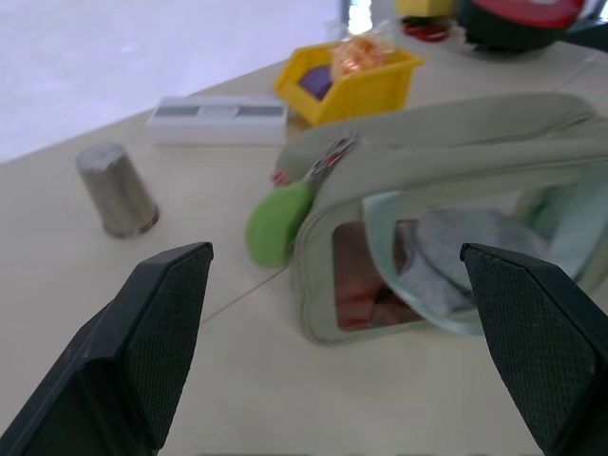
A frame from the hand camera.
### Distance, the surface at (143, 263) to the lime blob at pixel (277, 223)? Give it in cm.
14.6

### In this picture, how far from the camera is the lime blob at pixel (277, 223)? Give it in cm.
22.4

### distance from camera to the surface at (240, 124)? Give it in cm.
49.3

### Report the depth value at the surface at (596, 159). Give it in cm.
22.7

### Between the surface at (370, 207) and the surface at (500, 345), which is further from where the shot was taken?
surface at (370, 207)

